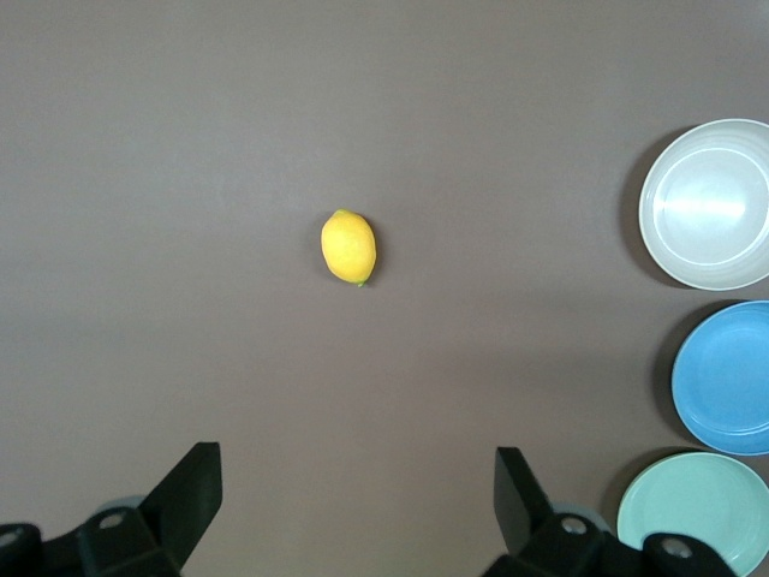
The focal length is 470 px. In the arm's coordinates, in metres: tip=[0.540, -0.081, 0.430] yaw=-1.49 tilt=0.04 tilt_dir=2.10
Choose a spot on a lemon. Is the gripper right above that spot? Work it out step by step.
Lemon: pixel (349, 245)
Going straight down, the gripper lands at: (393, 306)
Offset right in the image ≈ -0.049 m
Offset up in the image ≈ 0.077 m
Image right, in the arm's axes = (cos(yaw), sin(yaw)) = (cos(-1.49), sin(-1.49)) = (0.081, -0.997)
Image up, in the arm's axes = (-sin(yaw), cos(yaw)) = (0.997, 0.081)
Move = offset right × image right + offset up × image up = -0.049 × (0.081, -0.997) + 0.077 × (0.997, 0.081) = (0.073, 0.055) m
New position = tip + move = (0.540, -0.081) + (0.073, 0.055) = (0.613, -0.026) m
Distance to move = √(0.073² + 0.055²) = 0.091 m
Lined up (within 0.02 m)? 0.091 ≥ 0.02, so no
